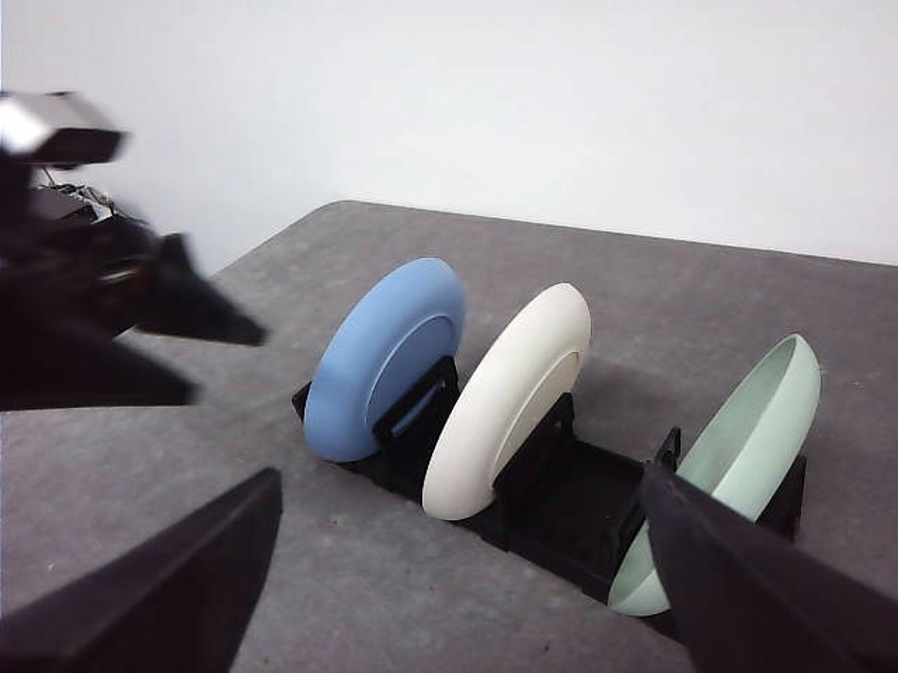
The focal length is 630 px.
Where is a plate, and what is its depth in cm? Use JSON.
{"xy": [531, 365], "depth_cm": 41.3}
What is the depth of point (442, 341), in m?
0.566
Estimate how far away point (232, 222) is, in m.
1.458
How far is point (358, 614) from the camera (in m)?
0.479
